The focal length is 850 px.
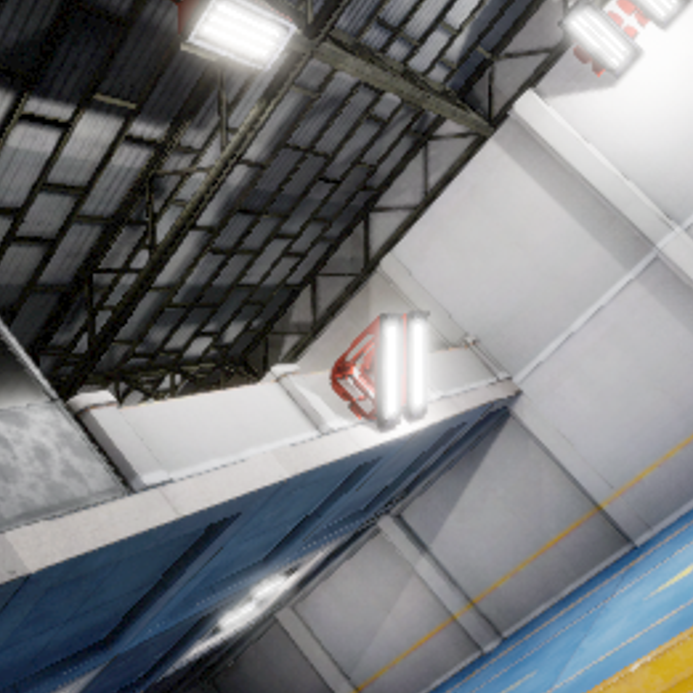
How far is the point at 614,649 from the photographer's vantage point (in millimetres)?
10130

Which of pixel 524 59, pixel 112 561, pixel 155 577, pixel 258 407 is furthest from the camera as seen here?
pixel 524 59

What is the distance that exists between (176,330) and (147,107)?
6368 mm

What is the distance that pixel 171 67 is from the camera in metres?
11.8

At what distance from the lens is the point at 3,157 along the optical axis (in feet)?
34.9

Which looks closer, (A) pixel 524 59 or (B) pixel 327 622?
(A) pixel 524 59

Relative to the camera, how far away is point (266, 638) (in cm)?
2169

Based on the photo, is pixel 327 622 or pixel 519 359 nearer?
pixel 519 359

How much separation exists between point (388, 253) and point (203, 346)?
4.60 metres

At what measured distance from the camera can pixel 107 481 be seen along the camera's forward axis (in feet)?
24.6

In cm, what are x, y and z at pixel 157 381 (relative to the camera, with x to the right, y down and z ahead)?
(-430, 83, 1886)

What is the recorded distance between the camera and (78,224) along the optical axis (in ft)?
41.7

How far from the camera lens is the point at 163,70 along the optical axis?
11.6 metres

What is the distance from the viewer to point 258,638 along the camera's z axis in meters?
21.7

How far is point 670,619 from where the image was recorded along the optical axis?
957cm

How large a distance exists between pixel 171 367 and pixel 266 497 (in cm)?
958

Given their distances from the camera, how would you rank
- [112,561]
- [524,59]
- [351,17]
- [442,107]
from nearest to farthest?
[112,561]
[351,17]
[442,107]
[524,59]

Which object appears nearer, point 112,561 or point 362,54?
point 112,561

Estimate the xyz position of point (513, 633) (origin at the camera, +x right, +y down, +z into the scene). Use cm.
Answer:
(364, 641, 1876)

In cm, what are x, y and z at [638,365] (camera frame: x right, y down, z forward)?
(548, 49, 1737)

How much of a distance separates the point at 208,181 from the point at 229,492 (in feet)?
17.8

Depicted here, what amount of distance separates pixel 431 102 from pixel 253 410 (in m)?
7.28

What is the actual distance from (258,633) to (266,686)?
1585mm
